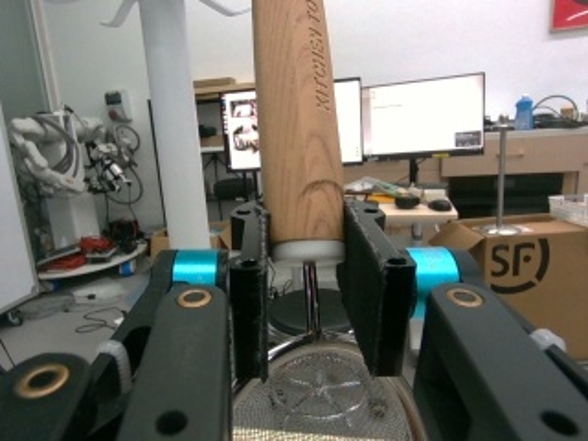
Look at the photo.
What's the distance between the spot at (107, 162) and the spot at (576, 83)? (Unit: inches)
around 124.6 inches
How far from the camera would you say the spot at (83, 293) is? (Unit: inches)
around 94.3 inches
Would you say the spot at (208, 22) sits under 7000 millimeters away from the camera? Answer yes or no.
yes
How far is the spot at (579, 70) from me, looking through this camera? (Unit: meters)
around 2.672 meters
